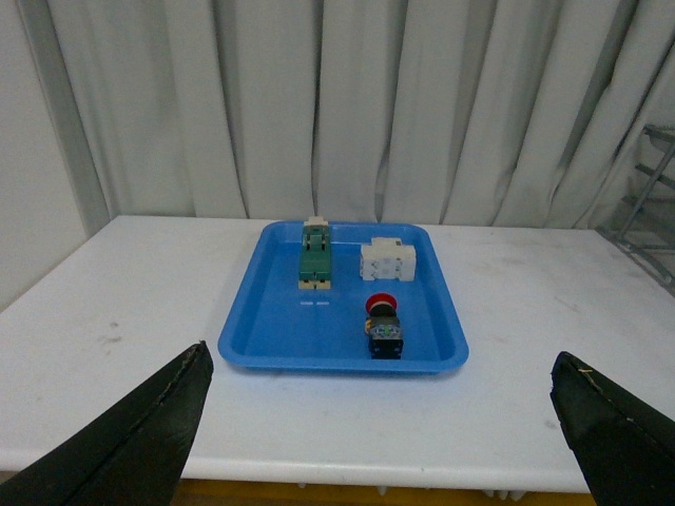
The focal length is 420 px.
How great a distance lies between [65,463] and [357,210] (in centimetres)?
69.9

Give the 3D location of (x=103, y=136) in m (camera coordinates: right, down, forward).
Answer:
(-0.387, -0.204, 0.693)

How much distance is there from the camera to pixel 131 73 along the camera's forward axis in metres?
0.63

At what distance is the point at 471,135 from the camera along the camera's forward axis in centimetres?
66.0

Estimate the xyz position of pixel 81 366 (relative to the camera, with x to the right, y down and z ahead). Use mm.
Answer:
(-279, 117, 455)

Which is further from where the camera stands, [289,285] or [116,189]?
[116,189]

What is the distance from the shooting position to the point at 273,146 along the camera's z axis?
0.69m

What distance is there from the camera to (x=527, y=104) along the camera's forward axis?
2.110 ft

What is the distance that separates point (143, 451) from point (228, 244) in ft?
2.07

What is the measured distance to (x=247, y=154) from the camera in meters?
0.69

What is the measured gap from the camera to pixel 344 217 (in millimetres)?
759

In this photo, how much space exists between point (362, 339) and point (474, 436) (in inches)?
6.26

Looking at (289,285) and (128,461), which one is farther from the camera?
(289,285)

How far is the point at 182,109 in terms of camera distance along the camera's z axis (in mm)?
657

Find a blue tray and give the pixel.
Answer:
[286,328]

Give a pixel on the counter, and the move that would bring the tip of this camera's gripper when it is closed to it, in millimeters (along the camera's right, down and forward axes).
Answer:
[128, 317], offset (-272, 52, 425)

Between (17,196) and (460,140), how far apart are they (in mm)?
651

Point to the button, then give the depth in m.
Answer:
(385, 326), 0.462 m

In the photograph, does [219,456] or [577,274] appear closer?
[219,456]

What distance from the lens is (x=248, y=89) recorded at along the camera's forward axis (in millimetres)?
633
